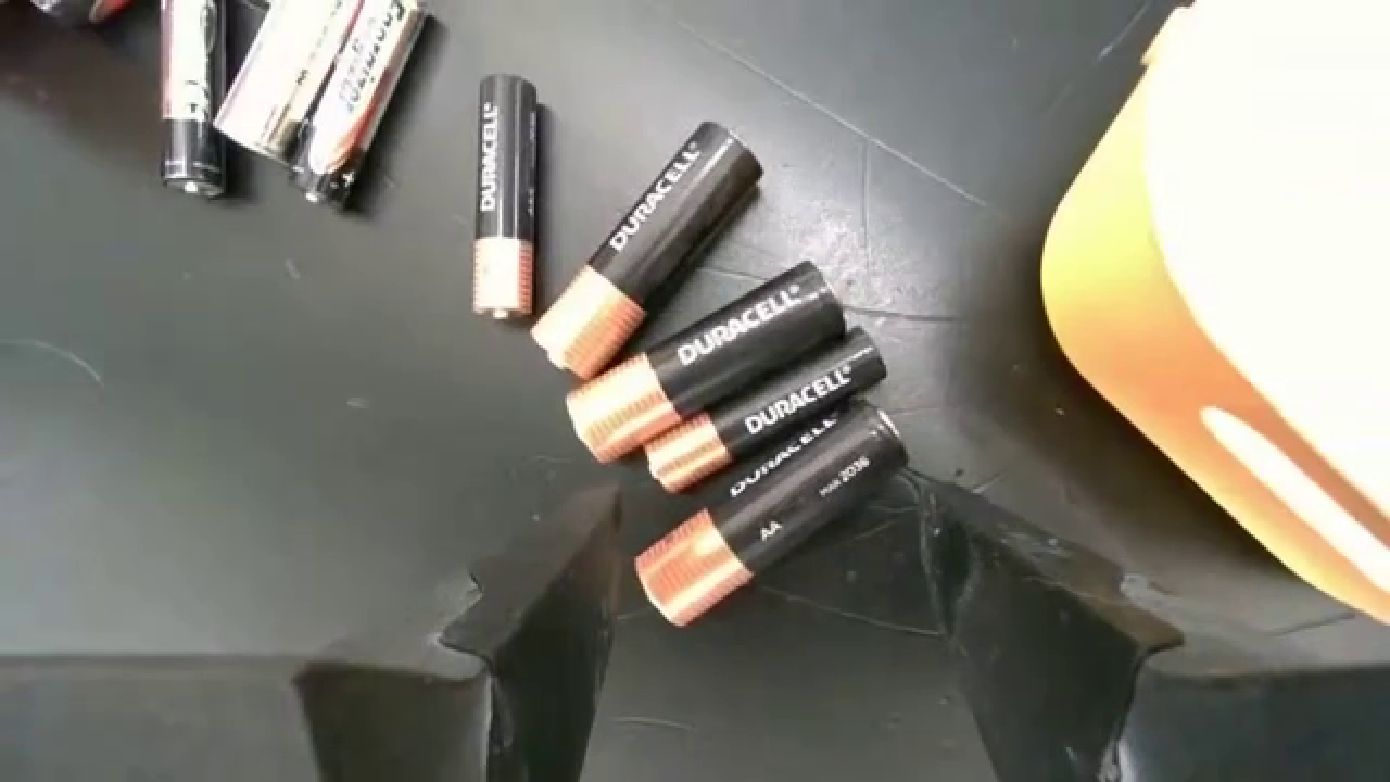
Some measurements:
With the dark battery located at (711, 174) as reference, answer right or left: where is the silvery battery located at (307, 53) in the image?
=> left
Camera directions only: what left/right, up/down and forward/back move takes the silvery battery located at (307, 53) to the small black cylindrical battery located at (504, 220)? [cm] A rough figure will do.
=> 4 centimetres right, 3 centimetres down, 0 centimetres back
vertically in the picture, does the silvery battery located at (307, 53) go down or up to reach the dark battery located at (711, 174)?
=> down
width of the small black cylindrical battery located at (504, 220) more than 2.1 centimetres? (Y/N)
=> N
